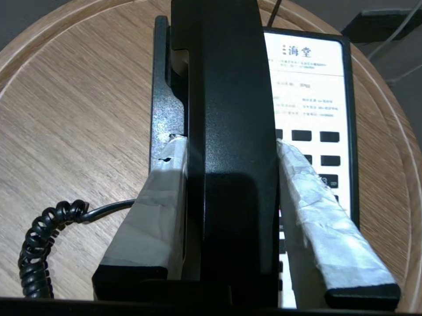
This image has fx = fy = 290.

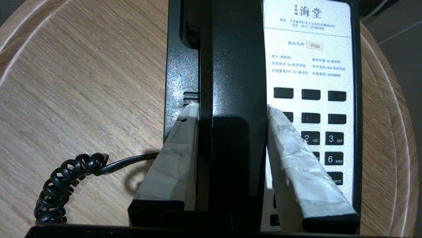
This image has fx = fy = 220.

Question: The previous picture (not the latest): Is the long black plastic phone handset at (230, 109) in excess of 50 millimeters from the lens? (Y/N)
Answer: Y

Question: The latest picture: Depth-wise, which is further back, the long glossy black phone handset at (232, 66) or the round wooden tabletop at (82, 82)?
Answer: The round wooden tabletop is farther.

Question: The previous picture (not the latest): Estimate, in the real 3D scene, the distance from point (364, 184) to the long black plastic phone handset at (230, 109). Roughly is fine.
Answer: roughly 226 millimeters

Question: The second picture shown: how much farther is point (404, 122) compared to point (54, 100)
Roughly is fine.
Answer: That's about 46 millimeters.

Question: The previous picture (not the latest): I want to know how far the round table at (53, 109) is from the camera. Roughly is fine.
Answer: Depth: 227 millimeters.

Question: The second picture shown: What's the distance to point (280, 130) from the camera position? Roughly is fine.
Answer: I'd say 91 millimeters.

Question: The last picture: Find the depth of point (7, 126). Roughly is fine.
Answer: 167 millimeters.

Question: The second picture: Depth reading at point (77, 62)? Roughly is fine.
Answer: Approximately 183 millimeters.

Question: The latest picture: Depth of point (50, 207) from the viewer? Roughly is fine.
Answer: About 156 millimeters.

